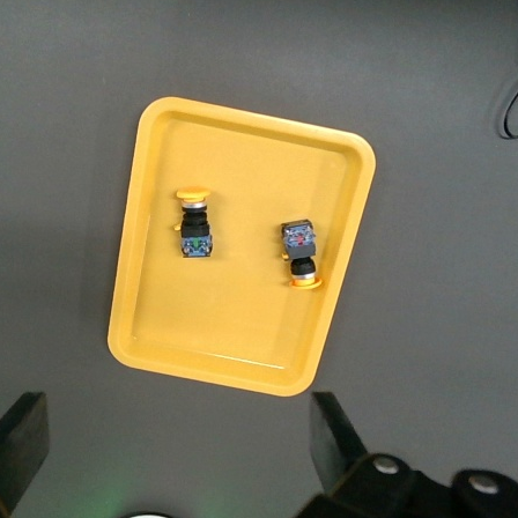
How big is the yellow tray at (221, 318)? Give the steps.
Actual span ≈ 33.2 cm
Edge pixels: (209, 382), (263, 116)
Span in pixels = sqrt((263 - 209)^2 + (382 - 116)^2) = 271 px
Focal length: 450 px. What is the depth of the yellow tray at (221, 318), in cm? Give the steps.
Distance from the camera = focal length * actual span / span in pixels = 450 * 33.2 / 271 = 55.1 cm
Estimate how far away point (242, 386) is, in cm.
57.3
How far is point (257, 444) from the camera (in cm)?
62.3
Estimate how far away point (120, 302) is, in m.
0.55
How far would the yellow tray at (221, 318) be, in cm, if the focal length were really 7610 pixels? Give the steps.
Distance from the camera = focal length * actual span / span in pixels = 7610 * 33.2 / 271 = 932.3 cm
